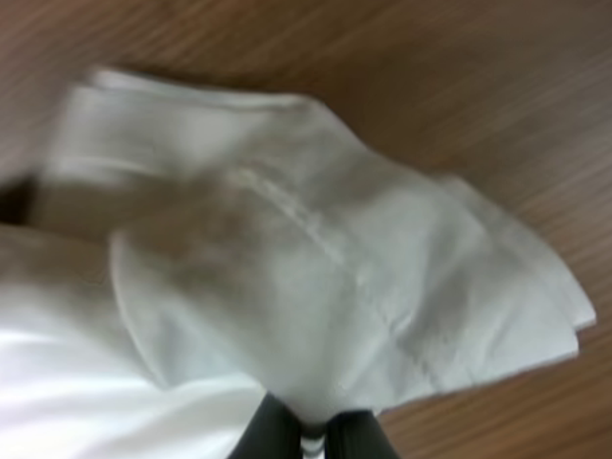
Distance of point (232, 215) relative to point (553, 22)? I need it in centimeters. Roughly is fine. Around 13 cm.
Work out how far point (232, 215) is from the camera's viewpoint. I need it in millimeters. Around 154 mm.
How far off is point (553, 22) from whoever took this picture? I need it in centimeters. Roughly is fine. Around 14 cm.
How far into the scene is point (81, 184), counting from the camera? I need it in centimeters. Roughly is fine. Around 16 cm.
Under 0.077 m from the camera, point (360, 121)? No.
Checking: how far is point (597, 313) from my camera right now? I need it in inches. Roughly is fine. Around 7 in.
